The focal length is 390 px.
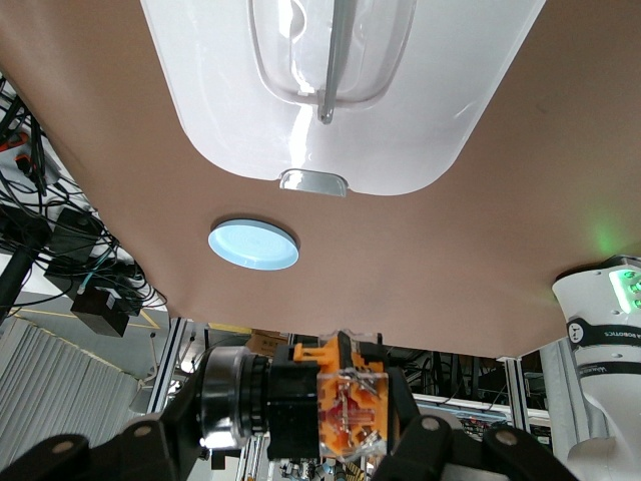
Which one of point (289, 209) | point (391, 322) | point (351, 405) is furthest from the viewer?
point (391, 322)

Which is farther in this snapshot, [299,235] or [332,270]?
[332,270]

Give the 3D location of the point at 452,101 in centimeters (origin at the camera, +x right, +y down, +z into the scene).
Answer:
(9.3, -10.1, 27.8)

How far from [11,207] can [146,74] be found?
21.61 inches

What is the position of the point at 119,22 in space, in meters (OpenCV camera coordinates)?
(-0.219, -0.237, 0.415)

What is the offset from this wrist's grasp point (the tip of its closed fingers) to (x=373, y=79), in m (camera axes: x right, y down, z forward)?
(0.046, -0.173, 0.106)

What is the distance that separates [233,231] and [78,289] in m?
0.583

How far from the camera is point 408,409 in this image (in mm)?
122

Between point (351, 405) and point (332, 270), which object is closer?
point (351, 405)

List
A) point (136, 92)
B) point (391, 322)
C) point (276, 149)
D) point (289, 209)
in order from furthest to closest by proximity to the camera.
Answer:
point (391, 322) > point (289, 209) > point (136, 92) > point (276, 149)

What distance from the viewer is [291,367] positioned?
13.4 cm

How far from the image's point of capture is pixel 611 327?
2.218 ft

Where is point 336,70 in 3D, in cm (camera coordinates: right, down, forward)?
(0.8, -10.8, 24.4)

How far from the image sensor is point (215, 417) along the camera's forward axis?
0.424ft

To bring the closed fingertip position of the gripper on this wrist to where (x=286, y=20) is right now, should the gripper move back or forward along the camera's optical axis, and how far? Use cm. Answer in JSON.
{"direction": "forward", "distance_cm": 7.7}

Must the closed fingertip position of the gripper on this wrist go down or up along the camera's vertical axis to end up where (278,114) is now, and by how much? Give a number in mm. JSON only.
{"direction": "up", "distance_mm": 159}

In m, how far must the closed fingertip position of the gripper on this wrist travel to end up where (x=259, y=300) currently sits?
0.950

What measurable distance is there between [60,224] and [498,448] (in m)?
0.946

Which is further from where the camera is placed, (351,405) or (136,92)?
(136,92)

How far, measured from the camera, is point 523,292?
85.8 cm

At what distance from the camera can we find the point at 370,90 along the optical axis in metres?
0.278

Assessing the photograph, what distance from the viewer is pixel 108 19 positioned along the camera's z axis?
413 millimetres

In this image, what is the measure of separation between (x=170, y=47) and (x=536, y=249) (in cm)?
67.7

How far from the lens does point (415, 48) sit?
0.247 m

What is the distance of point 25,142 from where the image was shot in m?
0.600

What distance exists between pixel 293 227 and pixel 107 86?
0.373m

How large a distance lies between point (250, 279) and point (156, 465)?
896 millimetres
